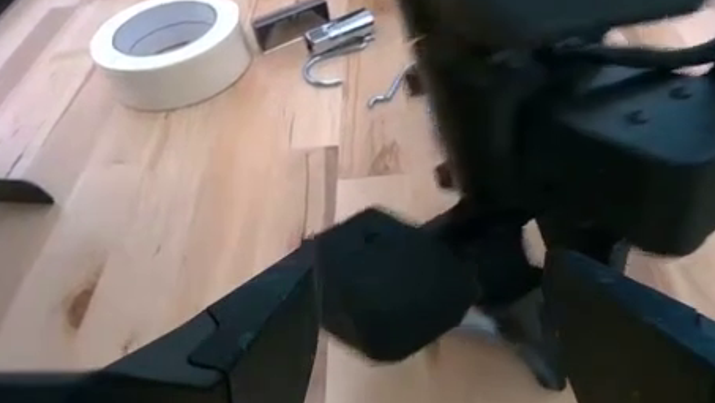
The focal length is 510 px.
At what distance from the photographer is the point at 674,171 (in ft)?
0.36

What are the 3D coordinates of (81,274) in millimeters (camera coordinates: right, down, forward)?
(-154, 40, 299)

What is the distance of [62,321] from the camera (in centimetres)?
27.8

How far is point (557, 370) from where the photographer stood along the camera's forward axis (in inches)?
8.40

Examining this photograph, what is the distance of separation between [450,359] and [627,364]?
16.7cm

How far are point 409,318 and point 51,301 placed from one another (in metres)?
0.22

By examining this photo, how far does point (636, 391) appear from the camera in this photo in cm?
7.3

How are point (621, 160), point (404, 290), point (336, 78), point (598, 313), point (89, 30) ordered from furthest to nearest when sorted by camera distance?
point (89, 30) → point (336, 78) → point (404, 290) → point (621, 160) → point (598, 313)

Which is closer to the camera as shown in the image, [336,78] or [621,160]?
[621,160]

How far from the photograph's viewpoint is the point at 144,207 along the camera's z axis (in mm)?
327

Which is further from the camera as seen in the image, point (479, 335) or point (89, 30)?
point (89, 30)

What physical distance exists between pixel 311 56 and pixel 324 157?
0.12 metres

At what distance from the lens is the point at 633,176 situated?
4.56 inches

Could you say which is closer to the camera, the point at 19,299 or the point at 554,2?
the point at 554,2

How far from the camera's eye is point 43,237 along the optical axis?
1.051 ft

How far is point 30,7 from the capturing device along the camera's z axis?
539mm

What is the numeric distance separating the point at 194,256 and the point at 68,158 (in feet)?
0.48

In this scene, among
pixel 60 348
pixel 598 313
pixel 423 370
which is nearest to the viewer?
pixel 598 313

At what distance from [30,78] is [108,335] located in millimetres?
288

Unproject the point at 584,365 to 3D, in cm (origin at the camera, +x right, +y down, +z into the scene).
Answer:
(4.0, 2.9, 8.8)

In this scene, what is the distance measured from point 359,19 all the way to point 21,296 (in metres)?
0.29

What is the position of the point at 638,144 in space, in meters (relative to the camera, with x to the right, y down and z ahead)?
(0.065, -0.013, 0.113)

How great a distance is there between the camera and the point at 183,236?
30.6 cm
